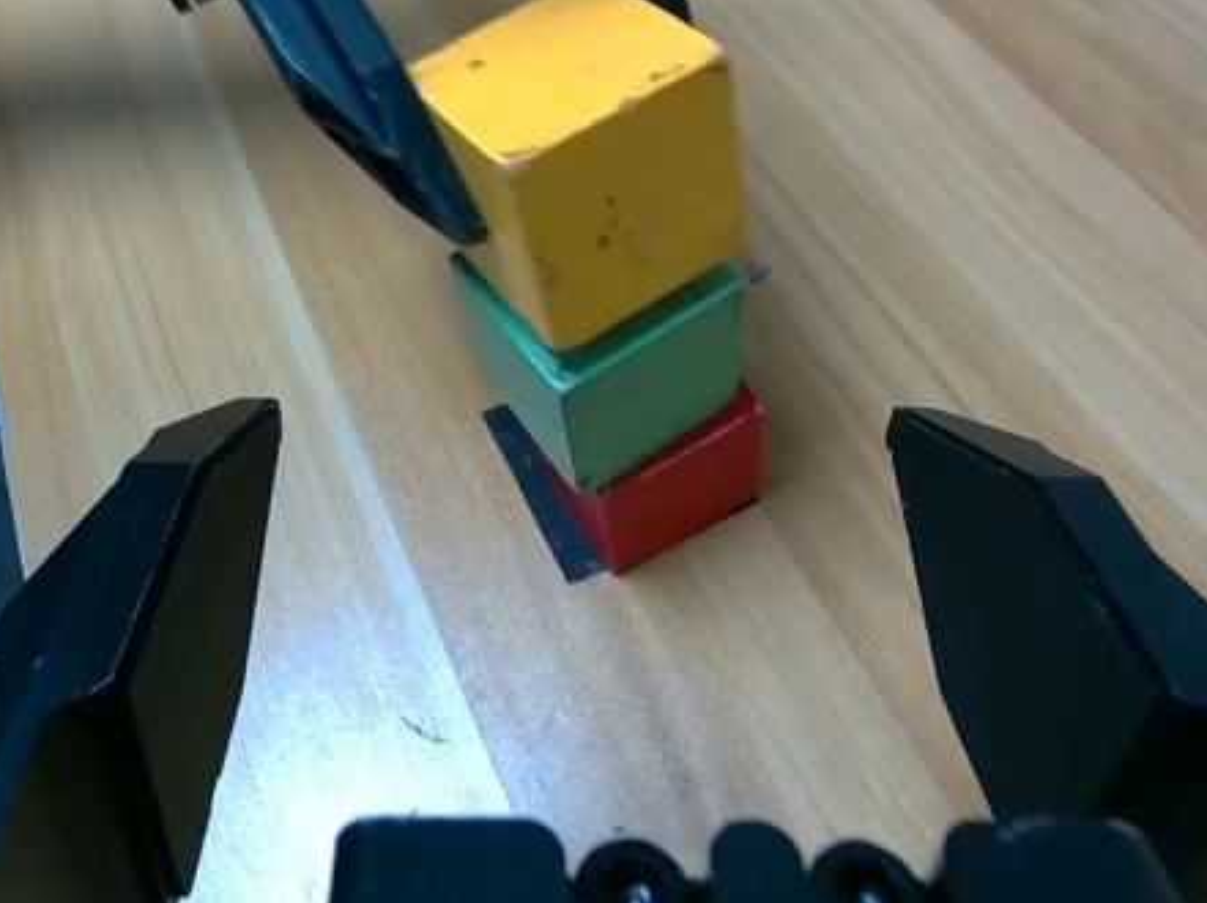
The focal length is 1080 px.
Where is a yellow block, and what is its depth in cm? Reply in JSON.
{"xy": [584, 108], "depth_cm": 16.2}
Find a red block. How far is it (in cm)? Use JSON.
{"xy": [702, 477], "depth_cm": 23.2}
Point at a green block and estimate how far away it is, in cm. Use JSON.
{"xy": [603, 403], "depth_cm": 19.7}
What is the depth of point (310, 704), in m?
0.244
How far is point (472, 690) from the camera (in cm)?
24.0
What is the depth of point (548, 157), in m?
0.159
